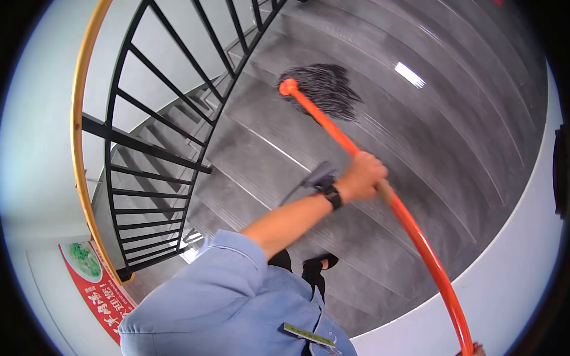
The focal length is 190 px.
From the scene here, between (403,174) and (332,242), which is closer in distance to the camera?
(403,174)

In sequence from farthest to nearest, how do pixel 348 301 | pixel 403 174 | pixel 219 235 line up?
pixel 348 301 → pixel 403 174 → pixel 219 235

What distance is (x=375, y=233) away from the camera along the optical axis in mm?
957

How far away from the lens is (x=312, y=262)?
41.50 inches

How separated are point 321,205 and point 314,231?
2.361 ft

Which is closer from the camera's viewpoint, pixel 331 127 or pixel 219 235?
pixel 219 235

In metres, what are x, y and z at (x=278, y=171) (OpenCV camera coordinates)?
(-0.038, -0.036, 1.056)

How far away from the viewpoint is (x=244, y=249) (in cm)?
24.2

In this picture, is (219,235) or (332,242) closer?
(219,235)

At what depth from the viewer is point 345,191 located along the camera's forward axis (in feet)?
1.115

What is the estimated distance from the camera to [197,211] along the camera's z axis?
1.311 m

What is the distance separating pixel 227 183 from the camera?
1.202 metres

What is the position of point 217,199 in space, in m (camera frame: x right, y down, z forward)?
(-0.453, 0.146, 1.207)

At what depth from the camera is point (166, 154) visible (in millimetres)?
677

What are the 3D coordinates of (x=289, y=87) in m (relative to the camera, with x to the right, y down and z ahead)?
(0.019, -0.377, 0.716)

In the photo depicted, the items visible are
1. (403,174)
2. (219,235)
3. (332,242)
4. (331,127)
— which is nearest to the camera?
(219,235)

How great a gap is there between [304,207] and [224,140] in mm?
916

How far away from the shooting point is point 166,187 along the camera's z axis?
1.968m

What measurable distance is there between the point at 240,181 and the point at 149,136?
2105mm

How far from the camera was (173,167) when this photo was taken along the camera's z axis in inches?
72.76

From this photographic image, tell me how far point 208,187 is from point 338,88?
3.285 feet

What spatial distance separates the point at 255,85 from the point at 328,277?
1.255 m

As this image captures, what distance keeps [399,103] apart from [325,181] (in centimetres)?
71.4
